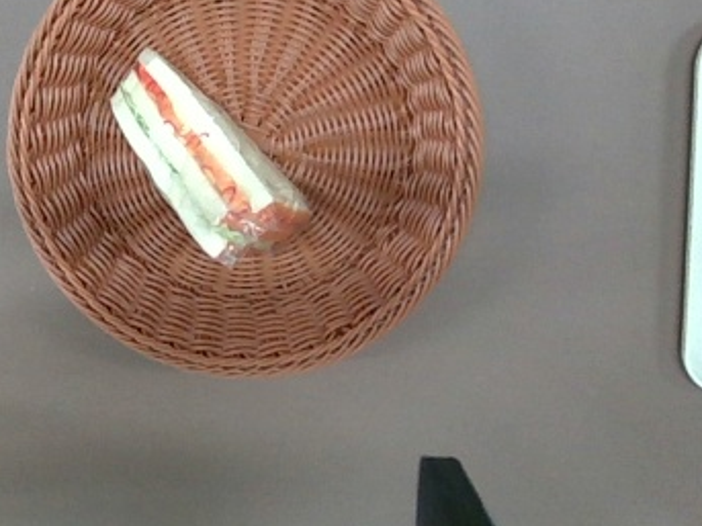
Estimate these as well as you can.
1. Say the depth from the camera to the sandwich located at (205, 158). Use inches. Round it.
Roughly 17 inches.
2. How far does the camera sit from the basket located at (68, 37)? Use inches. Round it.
Roughly 18 inches.
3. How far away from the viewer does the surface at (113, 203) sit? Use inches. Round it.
Roughly 21 inches.
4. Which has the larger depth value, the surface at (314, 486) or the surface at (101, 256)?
The surface at (314, 486).
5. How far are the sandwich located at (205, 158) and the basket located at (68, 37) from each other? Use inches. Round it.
Roughly 5 inches.
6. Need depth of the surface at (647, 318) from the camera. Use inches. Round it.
Roughly 23 inches.
